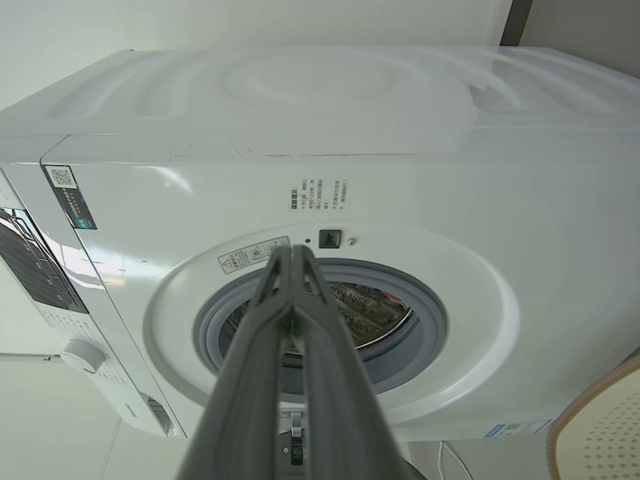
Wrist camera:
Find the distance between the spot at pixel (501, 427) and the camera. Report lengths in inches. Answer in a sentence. The spot at pixel (501, 427) sits 25.2 inches from the camera.
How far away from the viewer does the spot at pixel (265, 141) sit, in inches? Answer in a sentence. The z-distance from the camera to the spot at pixel (265, 141) is 10.9 inches.
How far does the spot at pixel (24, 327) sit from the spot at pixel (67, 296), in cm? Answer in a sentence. Taking depth into account, the spot at pixel (67, 296) and the spot at pixel (24, 327) are 133.5 centimeters apart.
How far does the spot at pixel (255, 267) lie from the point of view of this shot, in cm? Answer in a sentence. The spot at pixel (255, 267) has a depth from the camera of 35.5 centimeters.
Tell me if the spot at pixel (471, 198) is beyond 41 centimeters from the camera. No.
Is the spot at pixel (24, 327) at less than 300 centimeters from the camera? Yes.
